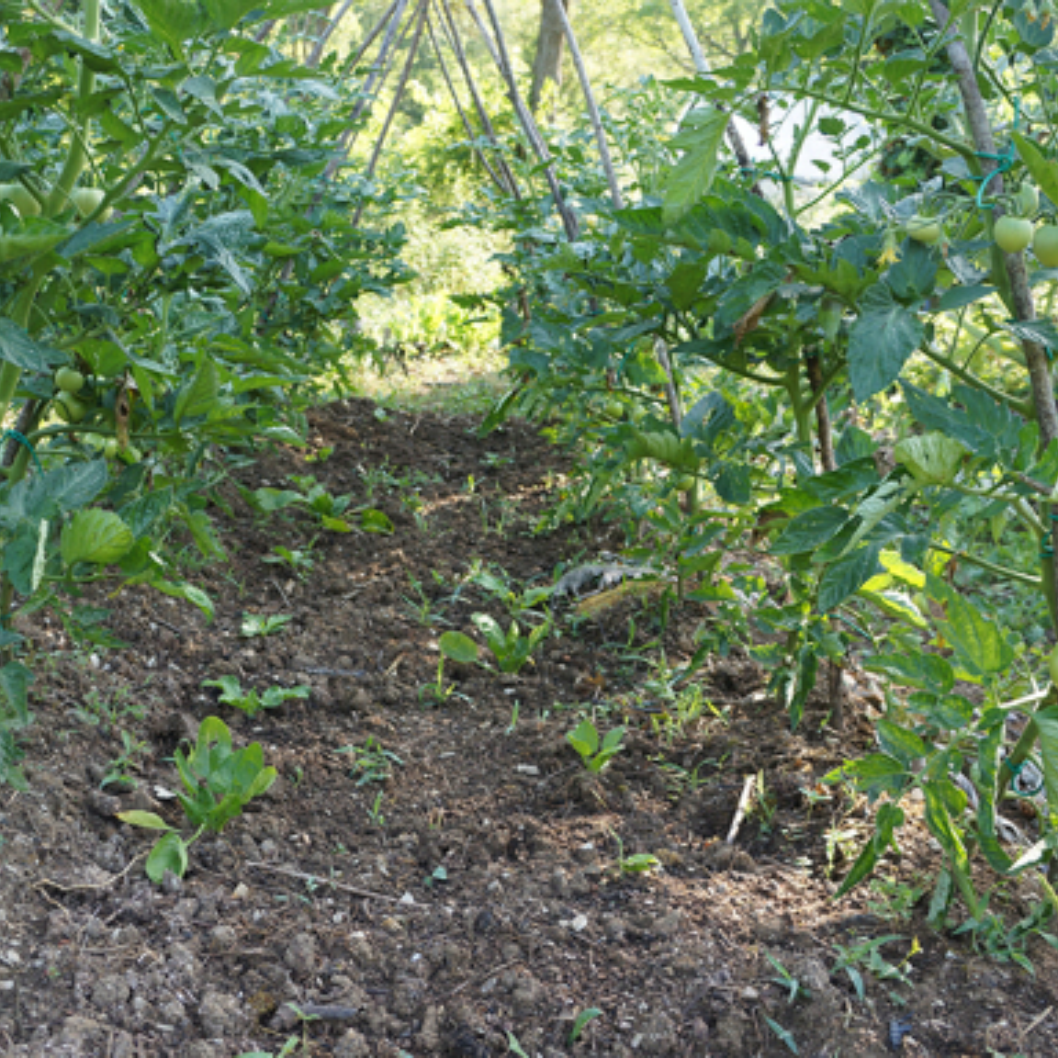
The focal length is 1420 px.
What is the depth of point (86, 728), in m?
2.271
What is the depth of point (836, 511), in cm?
157.6
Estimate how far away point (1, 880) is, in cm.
188.4
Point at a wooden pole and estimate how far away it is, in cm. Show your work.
Position in the image: (461, 108)
Endpoints: (425, 23), (505, 194)
Span in pixels = √((505 − 425)² + (194 − 23)²) = 189 px
Physical span ≈ 60.5 cm
Distance = focal length × physical span ÷ span in pixels = 1420 × 60.5 ÷ 189 = 454.6 cm
